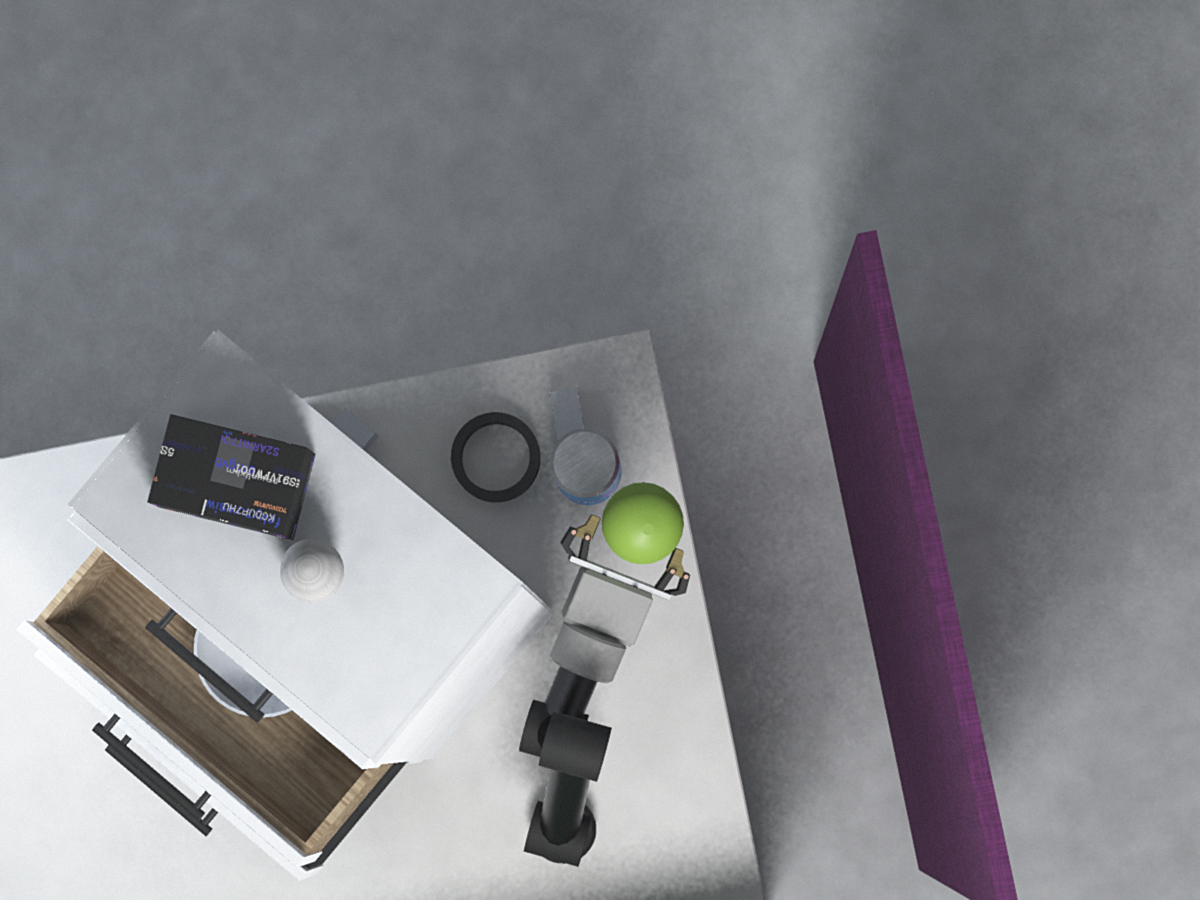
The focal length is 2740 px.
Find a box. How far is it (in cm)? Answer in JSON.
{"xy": [231, 477], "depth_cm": 241.4}
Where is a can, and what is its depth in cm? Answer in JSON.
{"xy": [586, 466], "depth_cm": 291.9}
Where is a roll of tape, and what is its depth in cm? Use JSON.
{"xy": [470, 431], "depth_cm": 301.3}
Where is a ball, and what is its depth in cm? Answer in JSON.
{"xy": [312, 570], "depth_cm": 240.5}
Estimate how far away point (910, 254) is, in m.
3.71
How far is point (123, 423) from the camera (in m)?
3.72
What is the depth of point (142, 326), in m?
3.73
